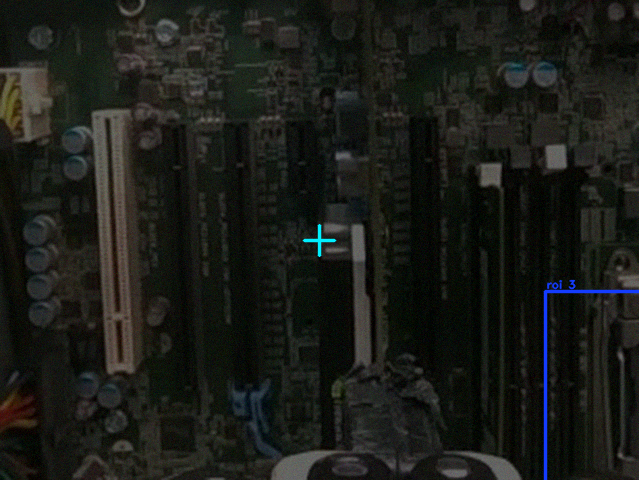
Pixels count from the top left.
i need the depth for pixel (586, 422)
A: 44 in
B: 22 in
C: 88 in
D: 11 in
D
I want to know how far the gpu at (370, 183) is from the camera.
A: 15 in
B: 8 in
B
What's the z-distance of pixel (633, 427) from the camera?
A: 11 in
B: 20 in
A
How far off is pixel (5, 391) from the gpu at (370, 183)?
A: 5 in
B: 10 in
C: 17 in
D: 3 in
A
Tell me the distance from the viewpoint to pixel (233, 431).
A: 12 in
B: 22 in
A
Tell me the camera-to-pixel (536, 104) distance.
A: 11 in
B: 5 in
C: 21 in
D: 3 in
A
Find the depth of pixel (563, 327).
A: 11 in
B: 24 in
A
